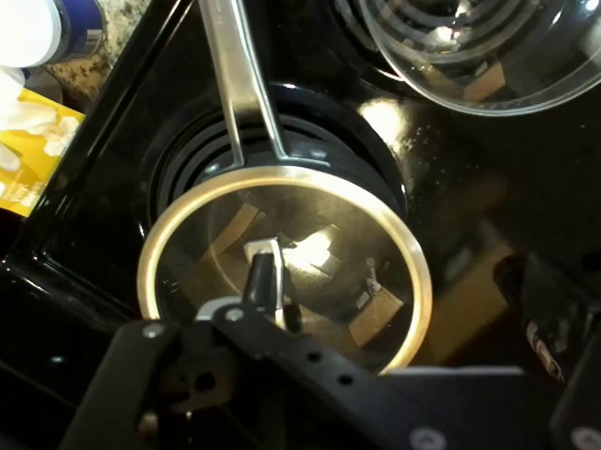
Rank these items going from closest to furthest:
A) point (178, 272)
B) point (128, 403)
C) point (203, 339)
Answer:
1. point (128, 403)
2. point (203, 339)
3. point (178, 272)

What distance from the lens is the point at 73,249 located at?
42.4 cm

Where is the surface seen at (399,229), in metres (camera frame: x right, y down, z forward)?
(0.055, 0.003, 0.252)

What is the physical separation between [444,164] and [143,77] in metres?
0.25

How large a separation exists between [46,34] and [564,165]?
400mm

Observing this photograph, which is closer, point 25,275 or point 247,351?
point 247,351

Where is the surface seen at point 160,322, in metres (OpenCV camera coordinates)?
(-0.034, 0.024, 0.112)

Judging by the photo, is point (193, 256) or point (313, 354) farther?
point (193, 256)

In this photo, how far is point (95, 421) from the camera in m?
0.08

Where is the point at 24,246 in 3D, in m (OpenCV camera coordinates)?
(-0.244, 0.019, 0.416)

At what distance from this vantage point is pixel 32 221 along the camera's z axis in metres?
0.41

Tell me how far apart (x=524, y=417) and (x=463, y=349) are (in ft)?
1.28

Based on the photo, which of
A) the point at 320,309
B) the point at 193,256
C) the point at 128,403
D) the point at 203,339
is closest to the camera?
the point at 128,403

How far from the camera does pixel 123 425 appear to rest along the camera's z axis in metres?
0.08

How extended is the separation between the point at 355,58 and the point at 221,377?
0.29 meters

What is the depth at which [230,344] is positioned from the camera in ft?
0.35

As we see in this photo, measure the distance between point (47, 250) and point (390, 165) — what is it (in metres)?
0.31

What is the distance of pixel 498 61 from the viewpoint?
327 millimetres

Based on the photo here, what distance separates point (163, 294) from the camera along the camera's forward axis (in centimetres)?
29.3

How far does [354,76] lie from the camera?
0.35 m

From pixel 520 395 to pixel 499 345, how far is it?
0.39 meters

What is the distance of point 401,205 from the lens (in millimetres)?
373

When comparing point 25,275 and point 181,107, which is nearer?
point 181,107
